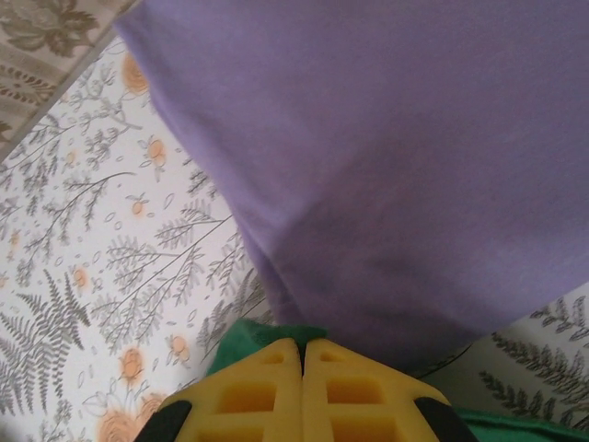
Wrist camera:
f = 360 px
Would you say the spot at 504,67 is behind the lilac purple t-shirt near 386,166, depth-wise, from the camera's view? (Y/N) N
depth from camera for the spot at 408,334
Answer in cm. 14.3 centimeters
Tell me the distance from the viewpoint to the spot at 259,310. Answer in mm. 203 millimeters
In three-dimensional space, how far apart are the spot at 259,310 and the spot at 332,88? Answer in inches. 4.9 inches
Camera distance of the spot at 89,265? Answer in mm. 267 millimeters
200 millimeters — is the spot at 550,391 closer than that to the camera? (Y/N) Y
